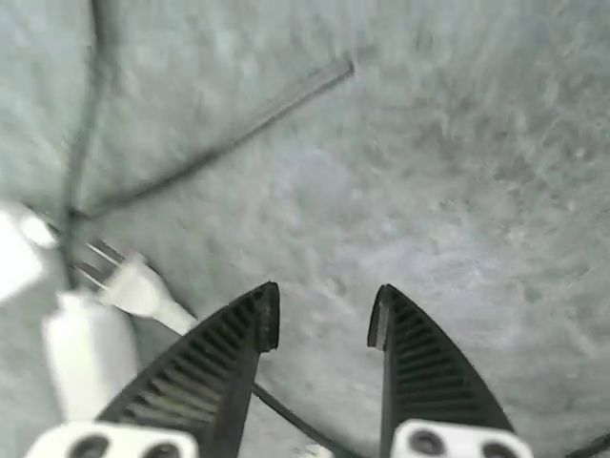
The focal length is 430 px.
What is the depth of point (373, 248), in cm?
17.6
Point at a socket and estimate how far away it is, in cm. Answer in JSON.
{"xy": [81, 366], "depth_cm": 16.6}
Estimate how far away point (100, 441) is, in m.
0.07
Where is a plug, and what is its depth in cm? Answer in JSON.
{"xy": [144, 289], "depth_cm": 17.7}
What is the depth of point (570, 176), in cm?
16.3
